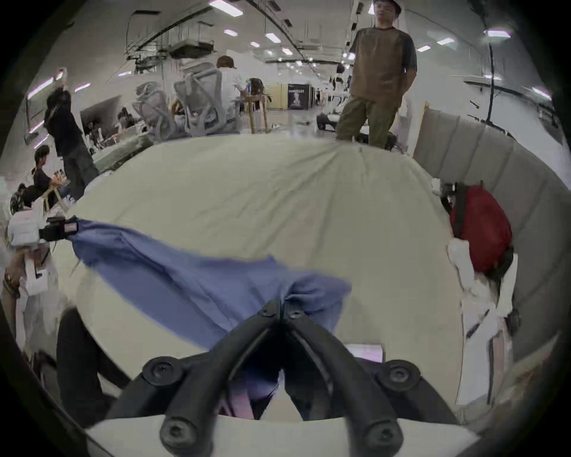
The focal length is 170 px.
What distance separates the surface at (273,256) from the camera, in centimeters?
28.8 cm
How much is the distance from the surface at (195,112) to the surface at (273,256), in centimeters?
153.0 cm
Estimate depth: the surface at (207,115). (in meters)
1.149 m
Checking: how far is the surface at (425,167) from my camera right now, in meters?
0.614 m
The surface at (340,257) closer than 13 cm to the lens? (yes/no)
no
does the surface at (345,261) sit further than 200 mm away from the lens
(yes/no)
yes
